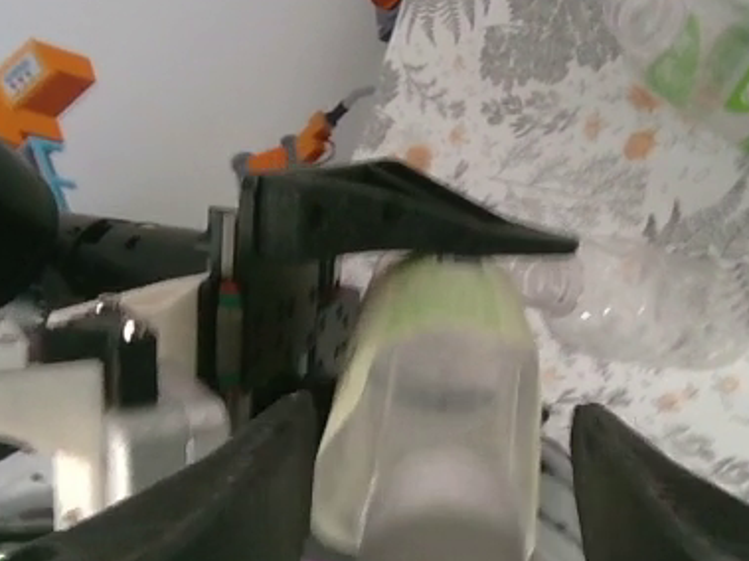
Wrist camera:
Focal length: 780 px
Prompt: Suppose the picture were reflected as in a mirror. Where would the gripper sit relative to the bottle at pixel (708, 52), left or right?
Response: Right

Prompt: Which would a lidar pulse from the camera bounce back from sooner: the bottle at pixel (708, 52) or the white cap at pixel (439, 544)?
Response: The white cap

Prompt: If the white cap at pixel (439, 544) tows the bottle at pixel (708, 52) behind it, which way is the pair heading in the image, left or right?
Response: Left

